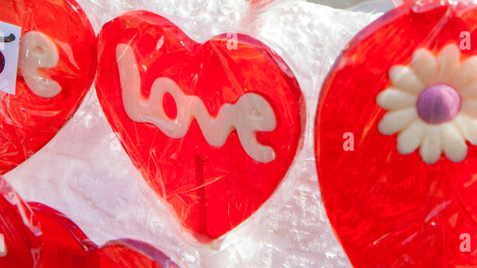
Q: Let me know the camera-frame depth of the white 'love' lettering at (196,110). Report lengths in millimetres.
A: 430
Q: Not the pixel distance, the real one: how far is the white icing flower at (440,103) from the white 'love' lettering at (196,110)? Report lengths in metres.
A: 0.093
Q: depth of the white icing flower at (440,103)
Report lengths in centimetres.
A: 37.7
